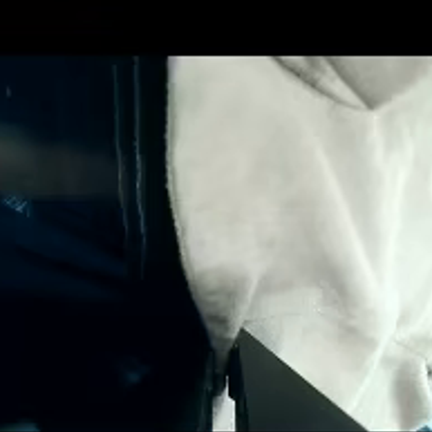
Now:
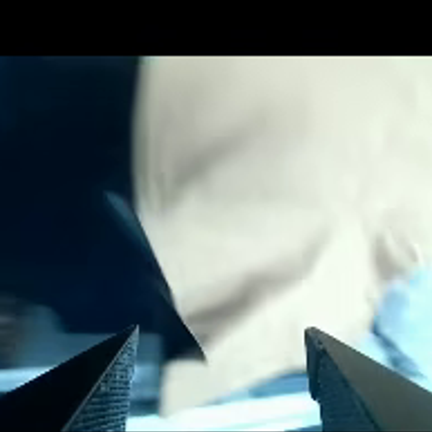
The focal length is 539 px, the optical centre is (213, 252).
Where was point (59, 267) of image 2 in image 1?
out of view
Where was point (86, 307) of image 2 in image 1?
out of view
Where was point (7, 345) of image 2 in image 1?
out of view
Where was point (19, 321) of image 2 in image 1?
out of view
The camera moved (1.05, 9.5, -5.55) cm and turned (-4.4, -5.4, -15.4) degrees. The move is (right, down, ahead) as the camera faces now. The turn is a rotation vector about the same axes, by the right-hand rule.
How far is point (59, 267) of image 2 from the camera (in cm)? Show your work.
In image 1: out of view, so can't triangulate
Estimated depth ≈ 26.1 cm
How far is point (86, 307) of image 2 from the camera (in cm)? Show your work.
In image 1: out of view, so can't triangulate
Estimated depth ≈ 28.3 cm
